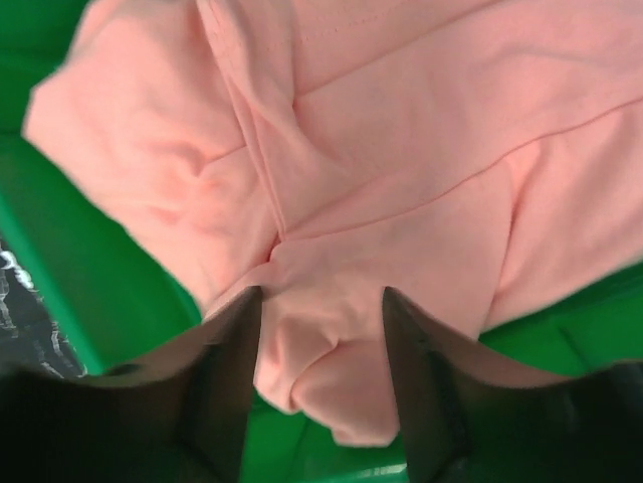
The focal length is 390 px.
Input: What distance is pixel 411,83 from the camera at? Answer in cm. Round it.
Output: 17 cm
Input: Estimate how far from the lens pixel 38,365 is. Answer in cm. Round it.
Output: 27 cm
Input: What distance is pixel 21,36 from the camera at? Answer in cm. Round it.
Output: 17 cm
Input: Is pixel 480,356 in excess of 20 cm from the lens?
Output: no
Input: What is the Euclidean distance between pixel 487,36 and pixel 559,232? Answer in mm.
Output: 86 mm
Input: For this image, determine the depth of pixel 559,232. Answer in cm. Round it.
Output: 17 cm
